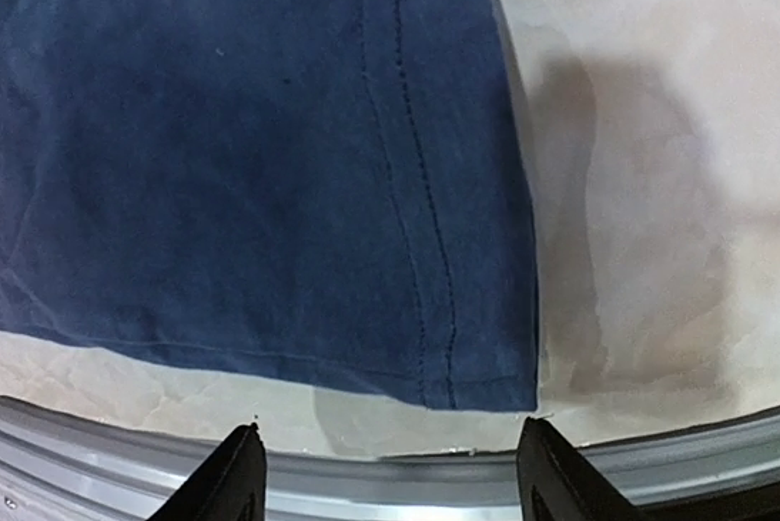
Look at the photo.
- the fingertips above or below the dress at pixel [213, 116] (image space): below
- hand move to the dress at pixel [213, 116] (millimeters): left 39, up 61 and forward 37
